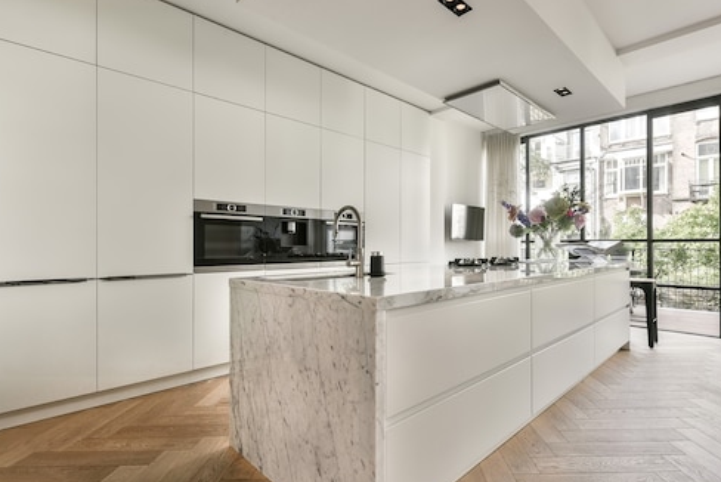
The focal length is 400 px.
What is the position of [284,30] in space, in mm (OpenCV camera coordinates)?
(-562, -1594, 3129)

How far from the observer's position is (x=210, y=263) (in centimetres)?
301

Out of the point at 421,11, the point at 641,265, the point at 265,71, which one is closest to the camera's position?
the point at 421,11

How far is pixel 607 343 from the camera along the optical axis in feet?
9.89

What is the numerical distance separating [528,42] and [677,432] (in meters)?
2.24

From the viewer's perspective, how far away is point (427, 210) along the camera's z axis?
4.83 metres

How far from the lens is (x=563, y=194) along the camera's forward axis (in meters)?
3.04

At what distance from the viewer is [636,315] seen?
4.65 meters

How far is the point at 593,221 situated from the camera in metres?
4.93

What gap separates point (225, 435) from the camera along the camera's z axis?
2.09m

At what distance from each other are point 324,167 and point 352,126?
576mm

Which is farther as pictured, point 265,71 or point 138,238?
point 265,71

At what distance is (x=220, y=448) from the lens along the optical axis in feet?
6.36

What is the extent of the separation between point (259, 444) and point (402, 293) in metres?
0.98

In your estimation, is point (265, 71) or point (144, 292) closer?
point (144, 292)

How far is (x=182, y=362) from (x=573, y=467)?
7.97ft

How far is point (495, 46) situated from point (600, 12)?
1.29 m

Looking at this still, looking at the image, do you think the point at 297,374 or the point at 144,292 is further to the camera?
the point at 144,292

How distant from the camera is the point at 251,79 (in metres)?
3.23

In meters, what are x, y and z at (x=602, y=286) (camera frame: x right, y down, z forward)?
(1.81, 0.34, 2.86)

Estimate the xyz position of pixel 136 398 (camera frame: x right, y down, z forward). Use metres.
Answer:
(-1.40, 0.99, 2.70)

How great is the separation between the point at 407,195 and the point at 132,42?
2797 mm

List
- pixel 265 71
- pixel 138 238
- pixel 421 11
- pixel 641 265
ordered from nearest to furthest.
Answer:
pixel 421 11
pixel 138 238
pixel 265 71
pixel 641 265
